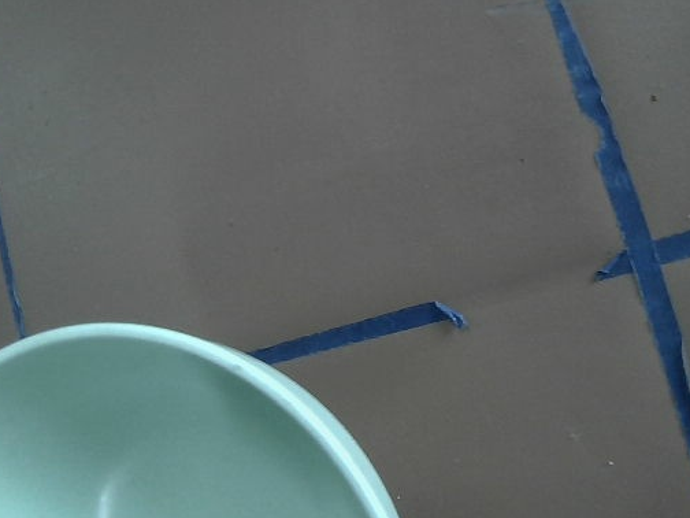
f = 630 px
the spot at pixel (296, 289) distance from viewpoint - 32.9 cm
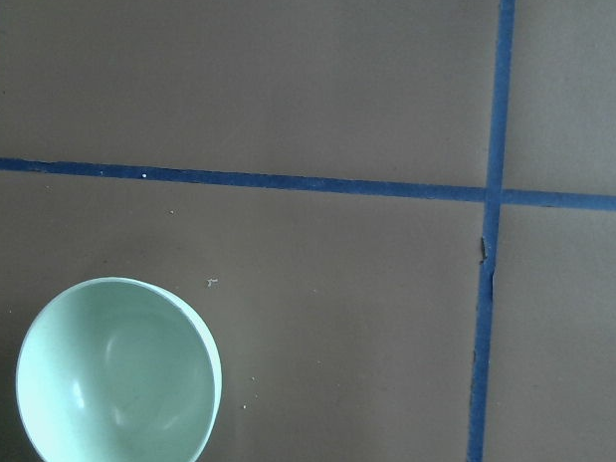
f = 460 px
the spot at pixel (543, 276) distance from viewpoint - 30.6 cm
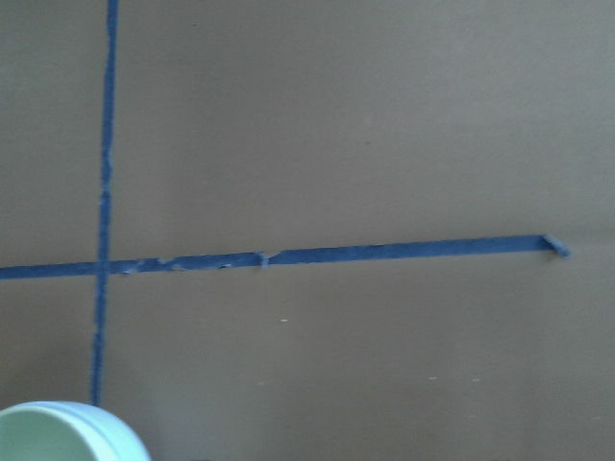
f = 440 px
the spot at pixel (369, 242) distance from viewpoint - 29.6 cm
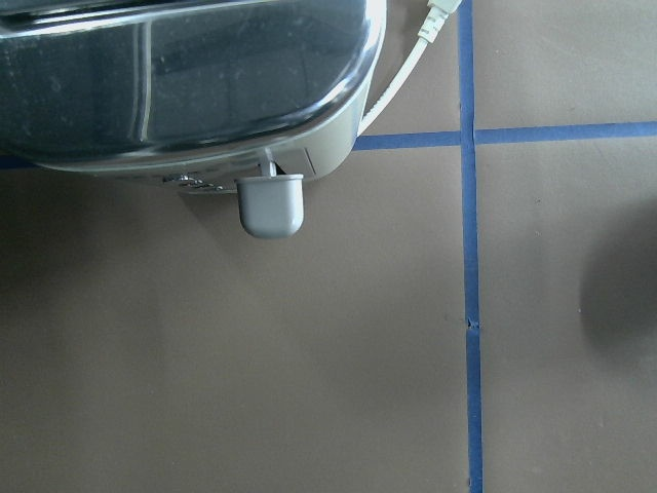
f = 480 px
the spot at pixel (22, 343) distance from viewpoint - 35.2 cm
